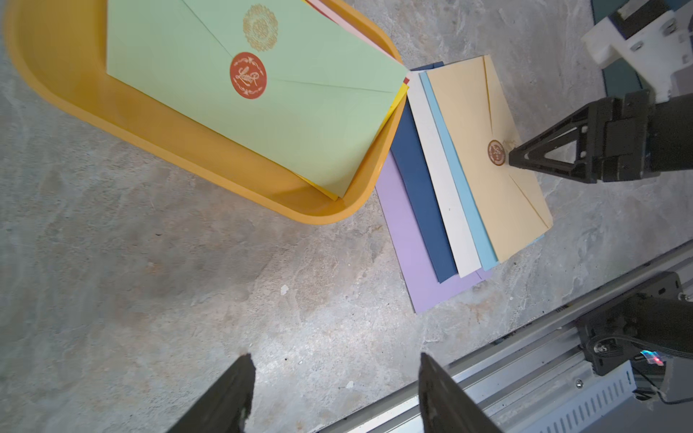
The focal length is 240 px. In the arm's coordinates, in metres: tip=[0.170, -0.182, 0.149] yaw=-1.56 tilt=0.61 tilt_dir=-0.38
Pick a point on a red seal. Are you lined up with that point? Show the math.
Red seal: at (248, 75)
Going straight down, the gripper lands at: (300, 296)
Error right in the image ≈ -0.047 m
Error up in the image ≈ 0.171 m
Image right, in the arm's axes = (cos(yaw), sin(yaw)) = (cos(-1.56), sin(-1.56)) = (0.011, -1.000)
Image up, in the arm's axes = (-sin(yaw), cos(yaw)) = (1.000, 0.011)
Move = error right · image right + error up · image up = -0.047 · (0.011, -1.000) + 0.171 · (1.000, 0.011) = (0.170, 0.049) m
Target = tip + move = (0.170, -0.182) + (0.170, 0.049) = (0.340, -0.133) m
Distance to move = √(0.170² + 0.049²) = 0.177 m
Lined up (within 0.02 m)? 0.177 ≥ 0.02, so no
